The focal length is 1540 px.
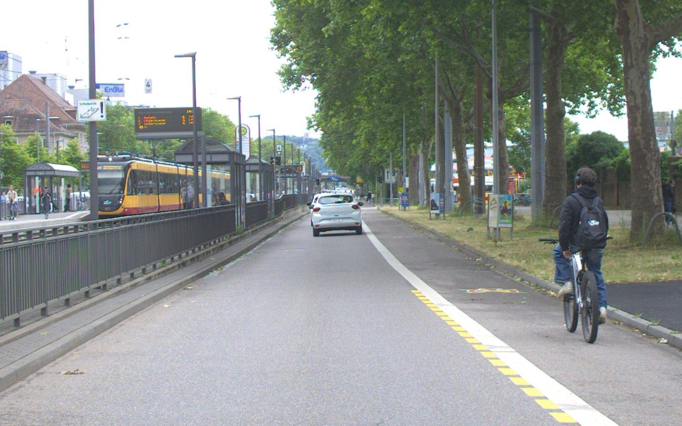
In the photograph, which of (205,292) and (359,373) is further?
(205,292)

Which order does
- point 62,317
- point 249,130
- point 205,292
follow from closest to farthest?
1. point 62,317
2. point 205,292
3. point 249,130

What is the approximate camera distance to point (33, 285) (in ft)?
50.4

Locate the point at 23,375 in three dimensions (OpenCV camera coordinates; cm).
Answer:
(-250, 127, 1213)

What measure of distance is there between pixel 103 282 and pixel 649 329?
6.87 meters

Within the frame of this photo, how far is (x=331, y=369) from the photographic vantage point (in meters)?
14.0

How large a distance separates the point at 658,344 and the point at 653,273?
32.6 ft

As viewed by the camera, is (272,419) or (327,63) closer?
(272,419)

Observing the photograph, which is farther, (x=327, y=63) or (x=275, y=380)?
(x=327, y=63)

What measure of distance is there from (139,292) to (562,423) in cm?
1214

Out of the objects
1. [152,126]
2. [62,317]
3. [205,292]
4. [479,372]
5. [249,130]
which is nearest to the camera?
[479,372]

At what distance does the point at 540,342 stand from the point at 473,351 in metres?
1.29

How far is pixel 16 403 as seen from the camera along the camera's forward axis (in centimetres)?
1128

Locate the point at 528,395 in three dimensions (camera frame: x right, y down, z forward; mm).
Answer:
(1477, 1426, 12165)

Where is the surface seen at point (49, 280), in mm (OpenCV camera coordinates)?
(-3070, 712, 16204)

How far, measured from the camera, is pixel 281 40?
241 feet

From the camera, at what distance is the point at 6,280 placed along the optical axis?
46.7 feet

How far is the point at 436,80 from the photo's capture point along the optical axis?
257 ft

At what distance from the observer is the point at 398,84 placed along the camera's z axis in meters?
79.8

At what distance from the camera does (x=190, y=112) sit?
3845 cm

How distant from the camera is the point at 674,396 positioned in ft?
40.3

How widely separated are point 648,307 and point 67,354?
889cm

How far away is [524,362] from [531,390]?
2.13m
